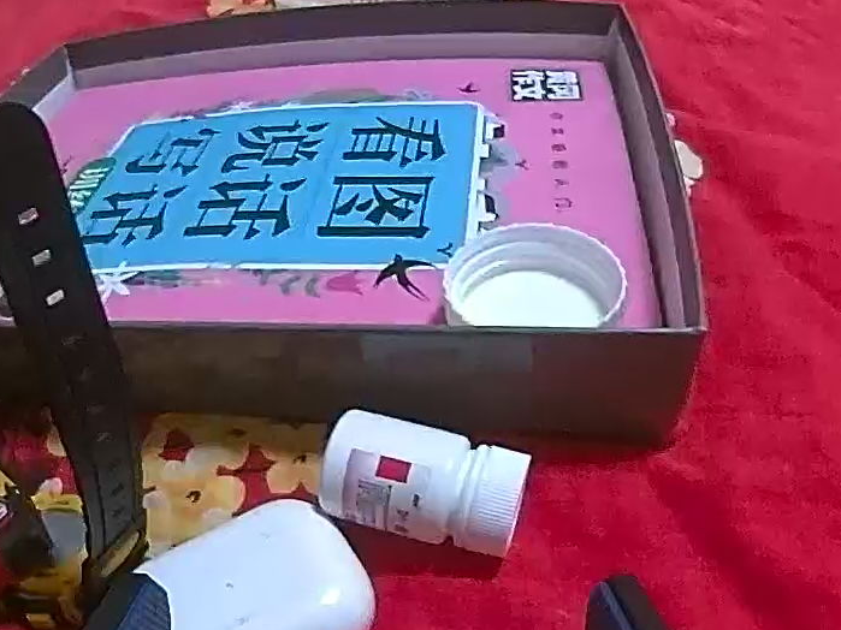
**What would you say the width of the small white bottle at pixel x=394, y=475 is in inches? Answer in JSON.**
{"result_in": 1.0}

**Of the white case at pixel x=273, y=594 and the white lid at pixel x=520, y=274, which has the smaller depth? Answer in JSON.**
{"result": "white case"}

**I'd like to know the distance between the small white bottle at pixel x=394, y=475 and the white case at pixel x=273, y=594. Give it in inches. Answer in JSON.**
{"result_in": 1.5}

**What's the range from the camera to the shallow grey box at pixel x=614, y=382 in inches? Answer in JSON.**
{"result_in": 6.8}

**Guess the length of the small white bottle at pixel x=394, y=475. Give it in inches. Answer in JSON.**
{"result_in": 1.8}

